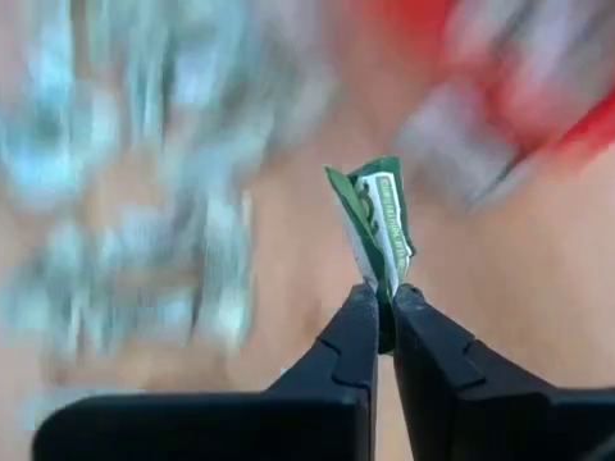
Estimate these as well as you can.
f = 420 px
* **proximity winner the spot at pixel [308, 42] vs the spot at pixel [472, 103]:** spot at pixel [472, 103]
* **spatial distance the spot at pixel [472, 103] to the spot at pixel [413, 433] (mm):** 147
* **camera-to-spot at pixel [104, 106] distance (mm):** 227
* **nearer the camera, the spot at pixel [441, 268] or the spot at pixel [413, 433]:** spot at pixel [413, 433]
